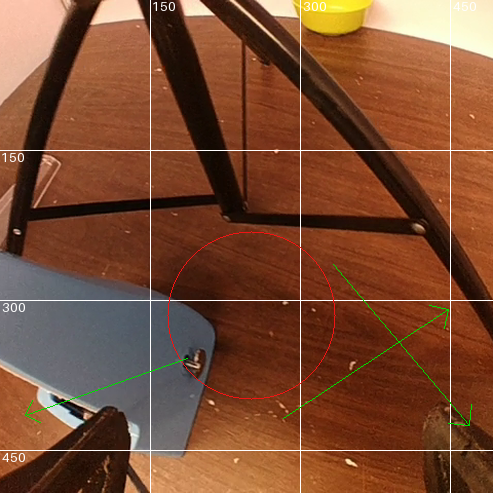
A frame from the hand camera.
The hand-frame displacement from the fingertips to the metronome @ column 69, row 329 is 81 millimeters left, 8 millimeters up and 34 millimeters forward.
